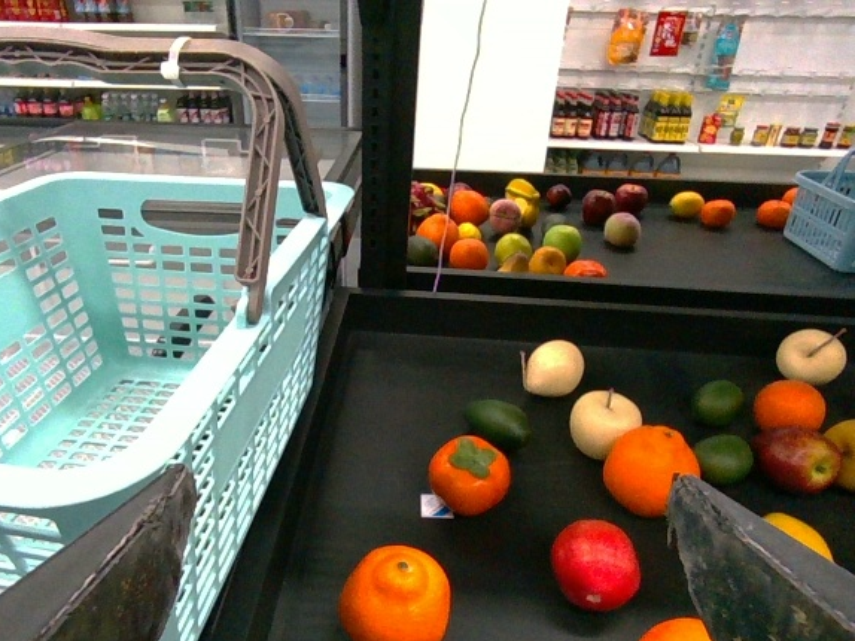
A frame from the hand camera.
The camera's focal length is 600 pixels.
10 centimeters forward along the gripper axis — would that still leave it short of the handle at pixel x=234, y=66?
Yes.
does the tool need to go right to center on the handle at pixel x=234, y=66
No.
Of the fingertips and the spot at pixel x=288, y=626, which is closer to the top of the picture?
The fingertips.
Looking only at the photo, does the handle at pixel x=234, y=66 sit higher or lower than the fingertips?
Higher.
